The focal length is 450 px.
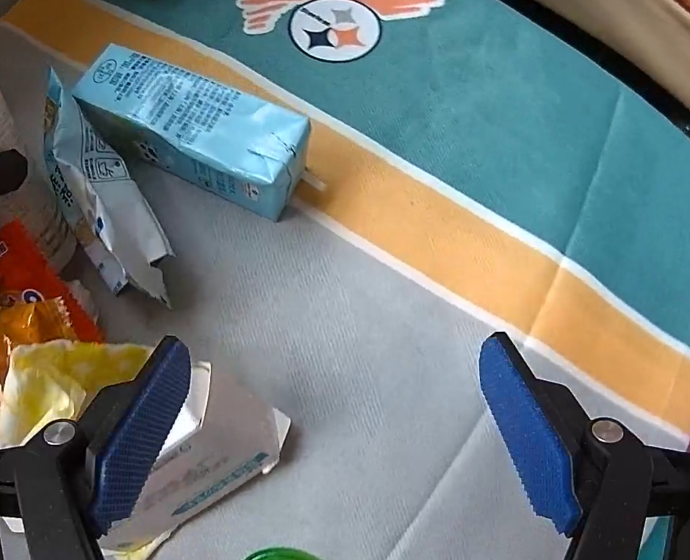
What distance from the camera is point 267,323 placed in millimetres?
219

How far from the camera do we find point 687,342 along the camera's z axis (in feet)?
0.772

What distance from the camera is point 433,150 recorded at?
9.65 inches

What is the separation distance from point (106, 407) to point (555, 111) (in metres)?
0.290

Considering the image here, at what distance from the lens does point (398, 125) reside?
0.809ft

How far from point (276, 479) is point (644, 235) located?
0.855ft

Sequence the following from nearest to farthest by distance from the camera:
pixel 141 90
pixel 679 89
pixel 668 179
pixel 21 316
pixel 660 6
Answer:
pixel 21 316, pixel 141 90, pixel 668 179, pixel 660 6, pixel 679 89

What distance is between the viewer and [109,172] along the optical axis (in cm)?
18.7

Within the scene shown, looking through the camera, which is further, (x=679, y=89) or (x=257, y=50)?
(x=679, y=89)

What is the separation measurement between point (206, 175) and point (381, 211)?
0.300 ft

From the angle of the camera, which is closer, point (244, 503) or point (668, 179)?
point (244, 503)

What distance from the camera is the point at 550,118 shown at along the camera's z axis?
0.256 metres

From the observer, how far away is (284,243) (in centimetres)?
22.7

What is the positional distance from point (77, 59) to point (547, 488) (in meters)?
0.328

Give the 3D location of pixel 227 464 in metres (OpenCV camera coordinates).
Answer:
(-0.049, 0.079, 0.176)

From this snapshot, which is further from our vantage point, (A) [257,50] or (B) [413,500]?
(A) [257,50]

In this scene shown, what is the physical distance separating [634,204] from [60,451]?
314mm

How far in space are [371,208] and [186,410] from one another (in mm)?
140

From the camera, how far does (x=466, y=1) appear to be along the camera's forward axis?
0.268 metres

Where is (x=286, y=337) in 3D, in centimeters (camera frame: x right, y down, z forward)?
(-2.8, 2.8, 21.8)

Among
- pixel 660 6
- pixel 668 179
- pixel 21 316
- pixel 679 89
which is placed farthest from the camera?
pixel 679 89

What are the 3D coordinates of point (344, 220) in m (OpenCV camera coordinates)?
(0.000, -0.031, 0.232)

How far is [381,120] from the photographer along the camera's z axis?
0.246m
